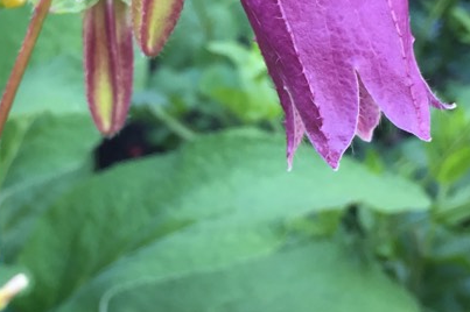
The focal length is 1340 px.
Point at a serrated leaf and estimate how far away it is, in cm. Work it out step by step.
Location: (182, 225)
Endpoints: (32, 274), (395, 176)
Apparent span = sqrt((395 - 32)^2 + (274 - 176)^2) = 376 px
Actual span: about 8.7 cm
Distance from the camera = focal length * actual span / apparent span = 1340 * 8.7 / 376 = 31.0 cm
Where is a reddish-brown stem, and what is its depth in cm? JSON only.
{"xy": [32, 44], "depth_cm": 20.7}
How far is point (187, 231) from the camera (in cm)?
30.6
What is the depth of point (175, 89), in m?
0.401
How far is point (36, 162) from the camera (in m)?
0.332
